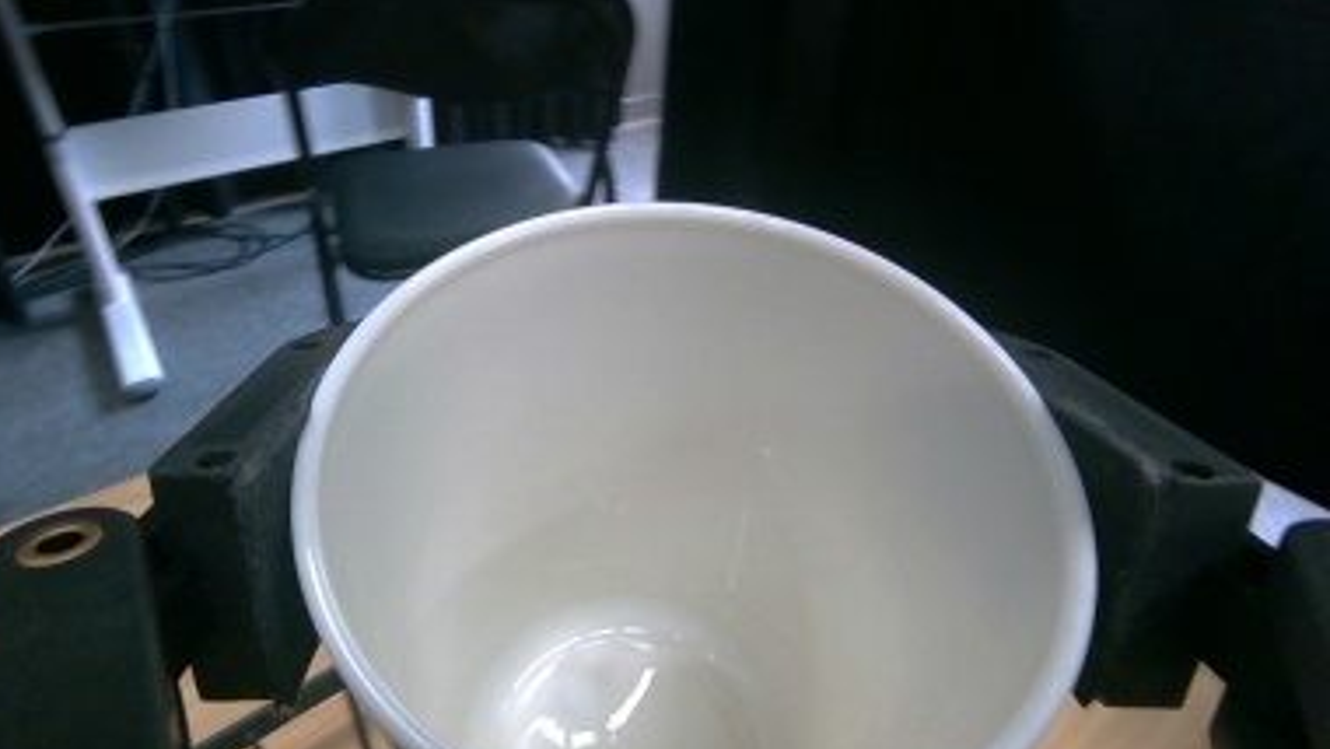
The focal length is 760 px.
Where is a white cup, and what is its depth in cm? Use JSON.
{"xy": [694, 505], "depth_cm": 11.1}
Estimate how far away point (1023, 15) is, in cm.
106.1
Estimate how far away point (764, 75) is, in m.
1.336
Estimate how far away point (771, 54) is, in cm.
131.9
